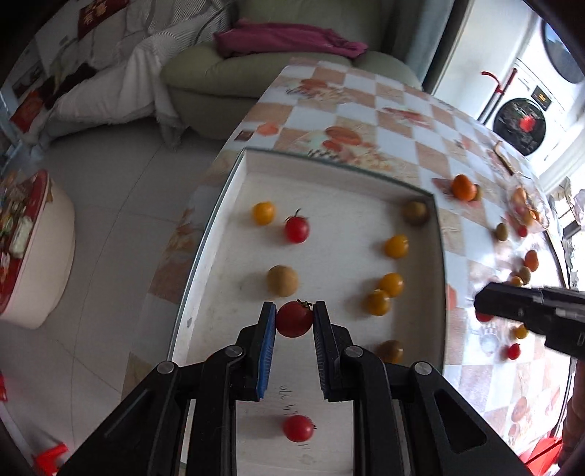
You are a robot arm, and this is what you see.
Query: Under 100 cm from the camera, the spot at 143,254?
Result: Yes.
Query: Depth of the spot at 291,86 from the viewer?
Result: The spot at 291,86 sits about 0.332 m away.
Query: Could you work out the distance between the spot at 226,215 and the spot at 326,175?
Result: Somewhere around 0.109 m.
